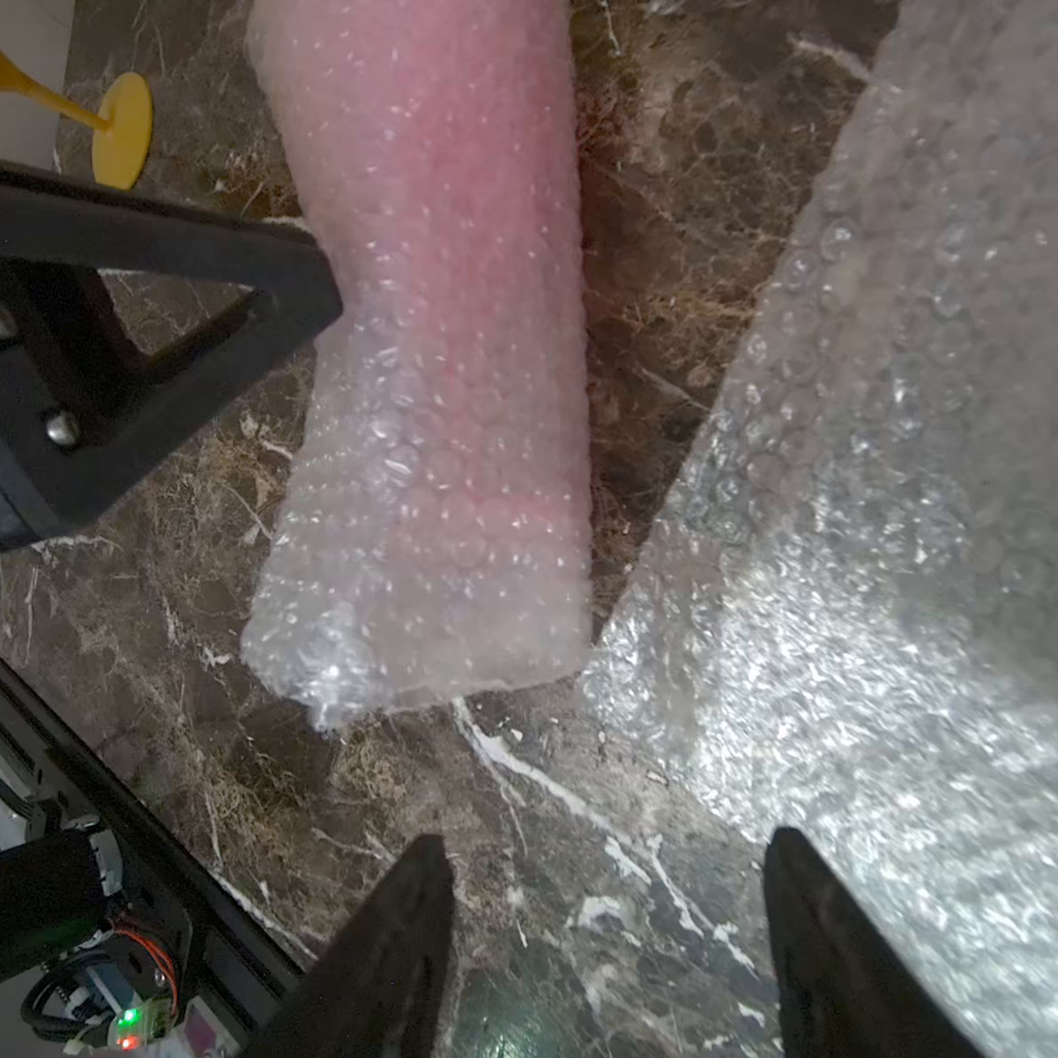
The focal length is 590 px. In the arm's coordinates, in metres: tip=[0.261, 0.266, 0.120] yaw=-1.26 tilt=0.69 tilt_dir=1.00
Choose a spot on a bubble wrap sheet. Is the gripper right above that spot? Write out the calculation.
Bubble wrap sheet: at (1035, 622)
Going straight down, the gripper lands at: (763, 715)
Error right in the picture ≈ 0.070 m
Error up in the picture ≈ 0.031 m
Picture right, in the arm's axes = (cos(yaw), sin(yaw)) = (cos(-1.26), sin(-1.26)) = (0.306, -0.952)
Picture up, in the arm's axes = (-sin(yaw), cos(yaw)) = (0.952, 0.306)
Move = error right × picture right + error up × picture up = 0.070 × (0.306, -0.952) + 0.031 × (0.952, 0.306) = (0.051, -0.057) m
Goal = tip + move = (0.261, 0.266) + (0.051, -0.057) = (0.312, 0.209) m
Length of the move = √(0.051² + (-0.057)²) = 0.076 m
Lined up (within 0.02 m)? 0.076 ≥ 0.02, so no
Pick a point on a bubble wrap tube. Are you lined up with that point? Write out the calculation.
Bubble wrap tube: at (424, 575)
Going straight down, the gripper lands at: (763, 715)
Error right in the picture ≈ -0.073 m
Error up in the picture ≈ 0.041 m
Picture right, in the arm's axes = (cos(yaw), sin(yaw)) = (cos(-1.26), sin(-1.26)) = (0.306, -0.952)
Picture up, in the arm's axes = (-sin(yaw), cos(yaw)) = (0.952, 0.306)
Move = error right × picture right + error up × picture up = -0.073 × (0.306, -0.952) + 0.041 × (0.952, 0.306) = (0.017, 0.082) m
Goal = tip + move = (0.261, 0.266) + (0.017, 0.082) = (0.278, 0.348) m
Length of the move = √(0.017² + 0.082²) = 0.084 m
Lined up (within 0.02 m)? 0.084 ≥ 0.02, so no
